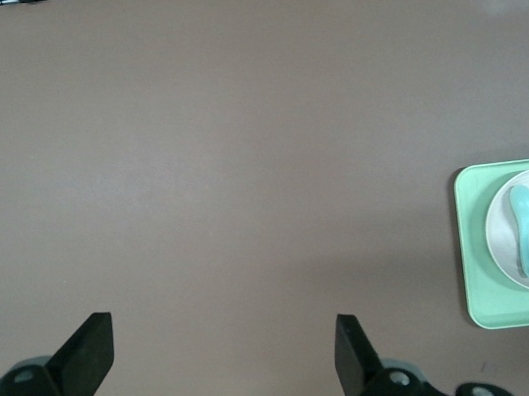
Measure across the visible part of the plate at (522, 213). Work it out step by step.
Actual size ≈ 18.1 cm
Endpoints: (522, 172), (522, 285)
Apparent size = 285 - 172 = 113 px
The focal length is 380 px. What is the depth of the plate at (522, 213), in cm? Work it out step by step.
Distance = focal length · actual size / apparent size = 380 · 18.1 / 113 = 60.9 cm
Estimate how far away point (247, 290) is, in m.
0.63
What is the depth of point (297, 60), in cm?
63.0
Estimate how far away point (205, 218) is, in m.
0.63
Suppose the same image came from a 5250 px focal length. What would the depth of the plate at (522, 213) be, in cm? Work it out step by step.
Distance = focal length · actual size / apparent size = 5250 · 18.1 / 113 = 840.9 cm
